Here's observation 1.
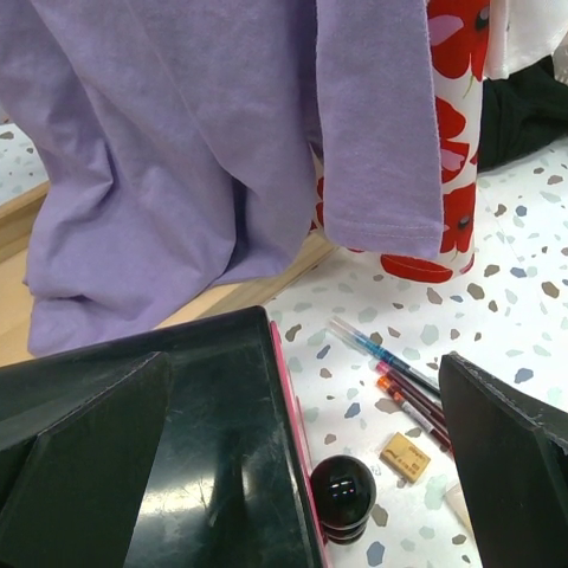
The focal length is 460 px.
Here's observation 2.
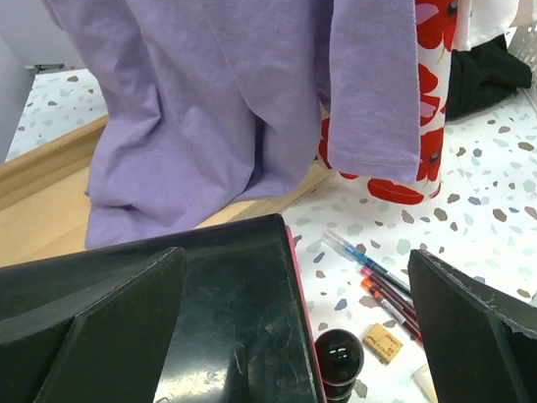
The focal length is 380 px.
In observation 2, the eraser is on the right.
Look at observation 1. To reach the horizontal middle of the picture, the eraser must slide left.
